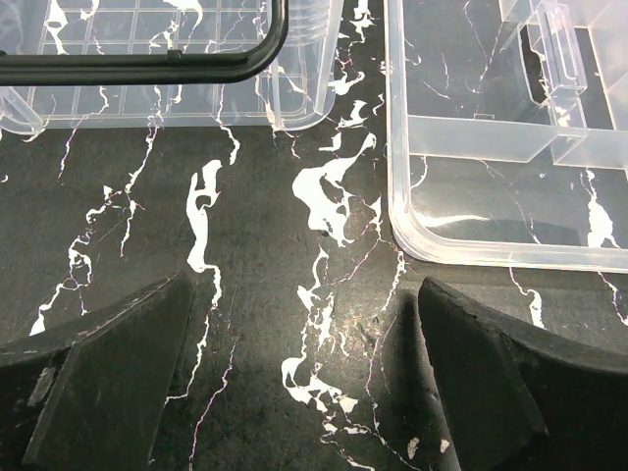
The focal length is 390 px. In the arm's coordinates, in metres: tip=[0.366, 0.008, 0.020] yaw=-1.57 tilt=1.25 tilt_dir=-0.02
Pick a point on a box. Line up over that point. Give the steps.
Box: at (147, 98)
Going straight down, the gripper lands at: (301, 291)
Offset right in the picture ≈ -0.076 m
Offset up in the picture ≈ 0.092 m
Picture right, in the arm's axes = (cos(yaw), sin(yaw)) = (cos(-1.57), sin(-1.57)) = (0.001, -1.000)
Picture up, in the arm's axes = (-sin(yaw), cos(yaw)) = (1.000, 0.001)
Move = offset right × picture right + offset up × picture up = -0.076 × (0.001, -1.000) + 0.092 × (1.000, 0.001) = (0.092, 0.076) m
New position = tip + move = (0.366, 0.008) + (0.092, 0.076) = (0.458, 0.084) m
Length of the move = √(0.092² + 0.076²) = 0.119 m
Lined up before the move (within 0.02 m)? 0.119 ≥ 0.02, so no
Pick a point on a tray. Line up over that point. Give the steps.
Tray: at (491, 196)
Going straight down, the gripper lands at: (301, 291)
Offset right in the picture ≈ 0.086 m
Offset up in the picture ≈ 0.045 m
Picture right, in the arm's axes = (cos(yaw), sin(yaw)) = (cos(-1.57), sin(-1.57)) = (0.001, -1.000)
Picture up, in the arm's axes = (-sin(yaw), cos(yaw)) = (1.000, 0.001)
Move = offset right × picture right + offset up × picture up = 0.086 × (0.001, -1.000) + 0.045 × (1.000, 0.001) = (0.045, -0.086) m
New position = tip + move = (0.366, 0.008) + (0.045, -0.086) = (0.411, -0.078) m
Length of the move = √(0.045² + (-0.086)²) = 0.097 m
Lined up before the move (within 0.02 m)? 0.097 ≥ 0.02, so no
